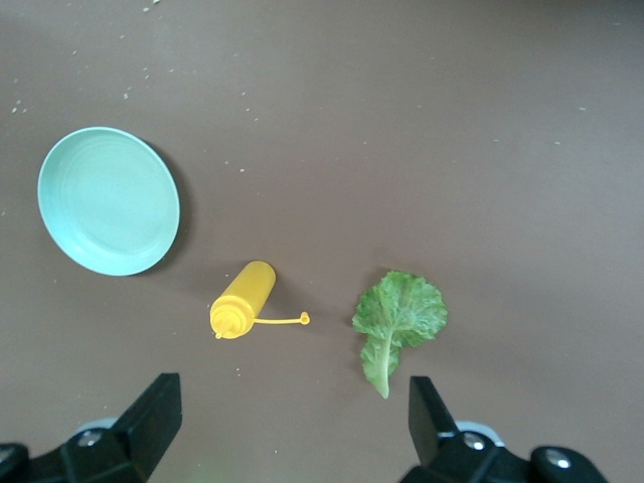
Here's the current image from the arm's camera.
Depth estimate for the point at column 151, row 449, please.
approx. 12.4 cm
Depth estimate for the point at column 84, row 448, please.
approx. 10.0 cm
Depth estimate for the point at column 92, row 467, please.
approx. 9.4 cm
